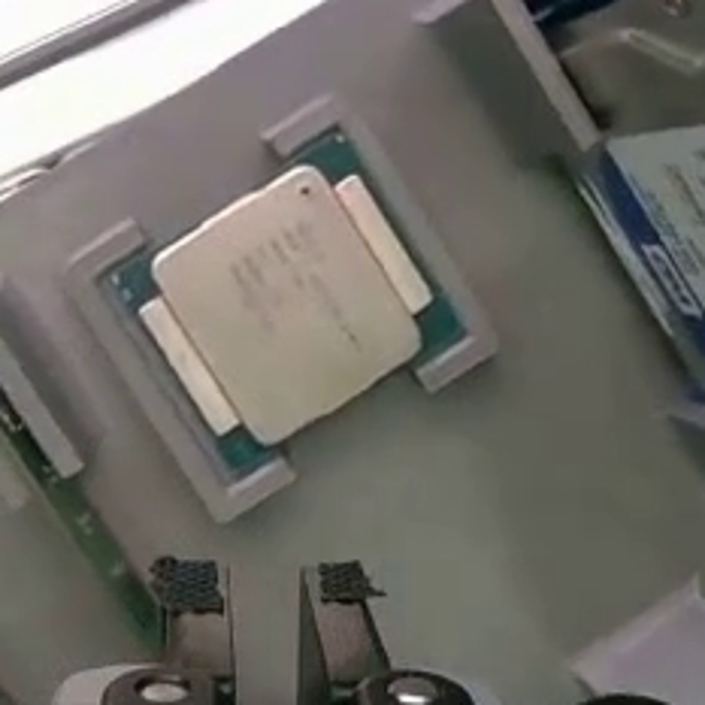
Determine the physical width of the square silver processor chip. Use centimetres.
I'd estimate 3.7 centimeters.
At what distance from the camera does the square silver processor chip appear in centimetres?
Roughly 22.4 centimeters.
